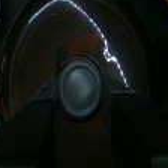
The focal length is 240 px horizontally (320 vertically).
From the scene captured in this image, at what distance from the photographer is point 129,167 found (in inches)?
4.51

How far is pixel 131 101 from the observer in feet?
0.356

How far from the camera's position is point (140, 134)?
0.281 ft

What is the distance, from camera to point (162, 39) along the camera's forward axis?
0.253 metres

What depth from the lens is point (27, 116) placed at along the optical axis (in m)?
0.098

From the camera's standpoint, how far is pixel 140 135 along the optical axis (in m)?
0.085

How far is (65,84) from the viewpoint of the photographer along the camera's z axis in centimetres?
12.1

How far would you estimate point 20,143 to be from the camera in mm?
82

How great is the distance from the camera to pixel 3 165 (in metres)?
0.073
